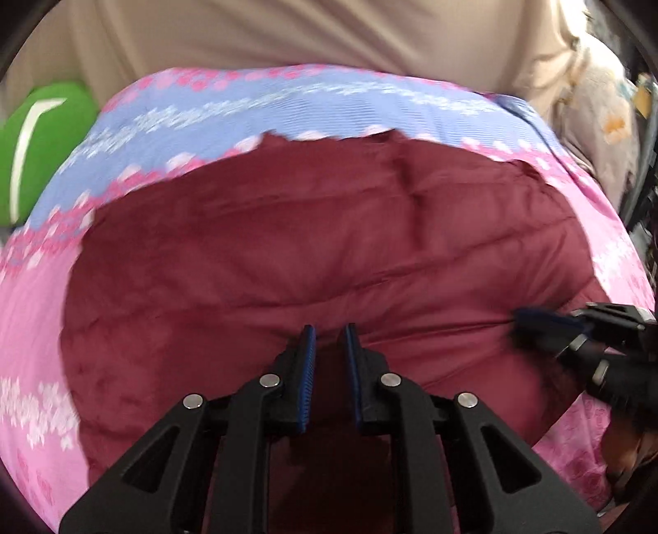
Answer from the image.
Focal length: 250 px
What is the Euclidean distance between the point at (311, 270) and the point at (417, 356)? Report lengths in centimetres. Answer in JSON. Answer: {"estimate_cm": 7.1}
Determine whether the point at (264, 118) is positioned at a distance of less than 80 cm from the camera. Answer in JSON. Answer: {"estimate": true}
what is distance of the point at (237, 409) to the camera
Report lengths in centimetres. Answer in JSON. Answer: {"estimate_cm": 6.5}
Of the point at (417, 356) and the point at (237, 95), which one is farther from the camera? Answer in JSON. Answer: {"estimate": "point at (237, 95)"}
Give me the range from the camera to the point at (186, 147). Report lengths in centimetres. Answer in JSON. Answer: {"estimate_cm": 29.2}
Does the camera see the point at (265, 406) from a shorter distance than the point at (311, 270)? Answer in JSON. Answer: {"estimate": true}
